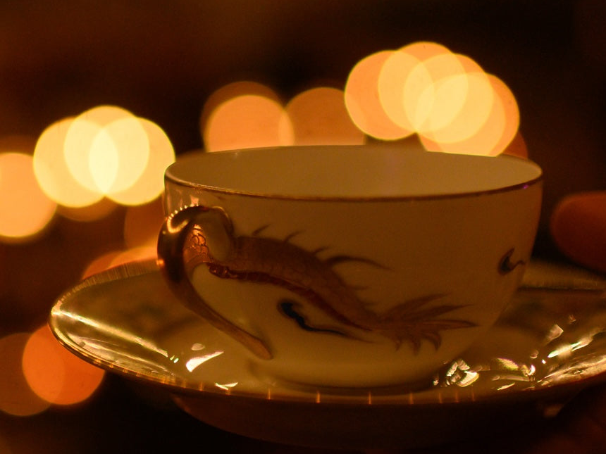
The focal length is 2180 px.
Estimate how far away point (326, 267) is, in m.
0.48
